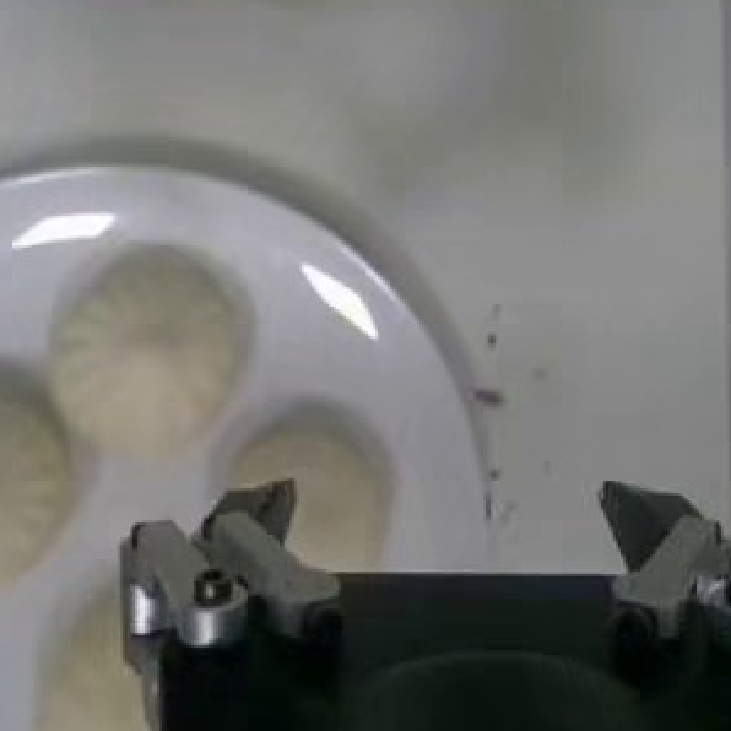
1. Does the baozi fit in 4 cm of space side to side? Format: JSON
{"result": false}
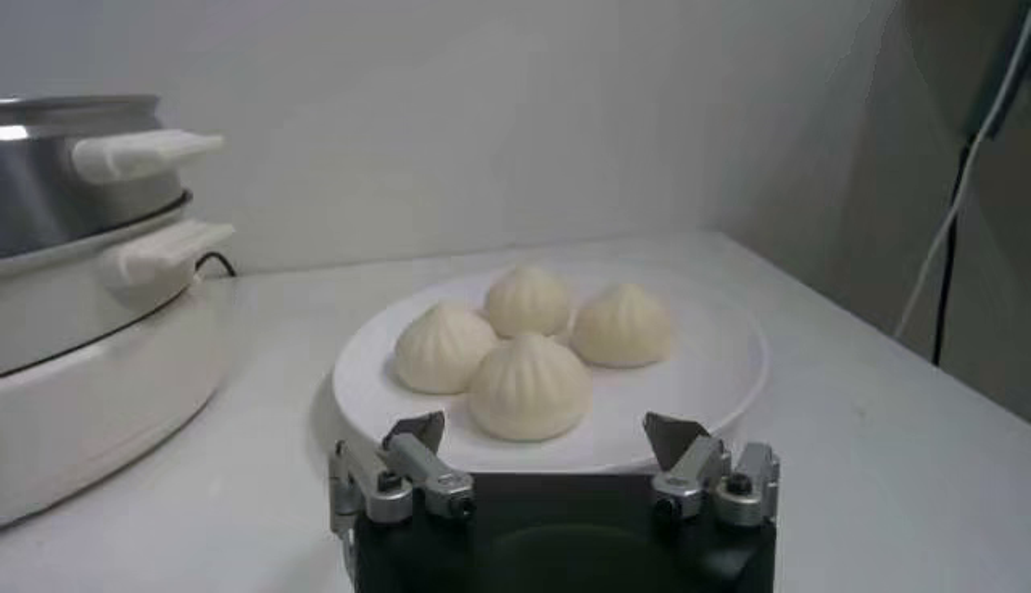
2. Does one of the buns fit in 4 cm of space side to side? Format: JSON
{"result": false}
